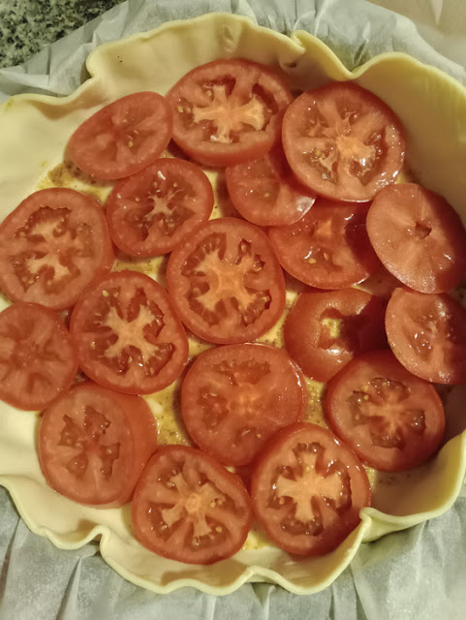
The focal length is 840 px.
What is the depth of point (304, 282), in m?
0.442
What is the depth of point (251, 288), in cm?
44.3
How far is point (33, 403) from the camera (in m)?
0.444
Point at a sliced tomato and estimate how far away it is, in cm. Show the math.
Location: (308, 489)
Edges: (301, 422), (316, 554)
Size in pixels = sqrt((316 - 301)**2 + (554 - 422)**2) = 133 px
Real size ~ 6.7 cm
Depth = focal length * real size / size in pixels = 840 * 6.7 / 133 = 42.3 cm
